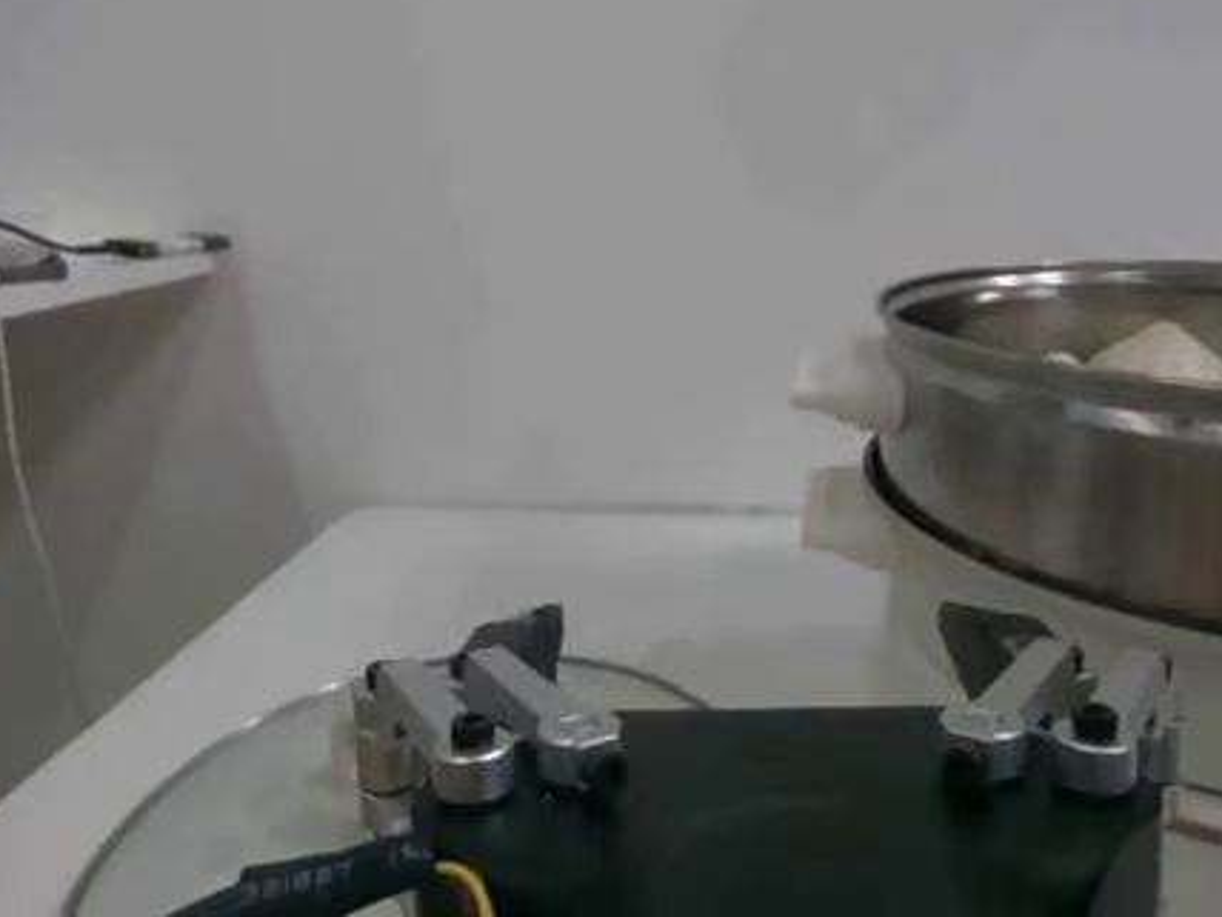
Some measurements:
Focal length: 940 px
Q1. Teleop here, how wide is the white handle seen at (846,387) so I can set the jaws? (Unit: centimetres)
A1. 4.1 centimeters.

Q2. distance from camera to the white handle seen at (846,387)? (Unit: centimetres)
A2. 36.7 centimeters.

